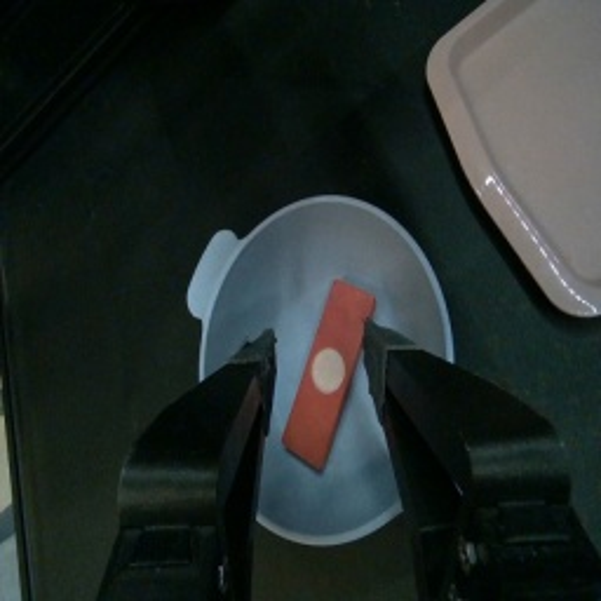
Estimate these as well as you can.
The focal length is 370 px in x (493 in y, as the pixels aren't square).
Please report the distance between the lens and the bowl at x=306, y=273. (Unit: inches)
8.7 in
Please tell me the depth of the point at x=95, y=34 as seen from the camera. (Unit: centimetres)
36.4 cm
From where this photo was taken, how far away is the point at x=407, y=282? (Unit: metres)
0.187 m
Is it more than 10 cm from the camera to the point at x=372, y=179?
yes
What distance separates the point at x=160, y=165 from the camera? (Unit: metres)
0.309 m
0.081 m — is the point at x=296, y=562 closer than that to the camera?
no
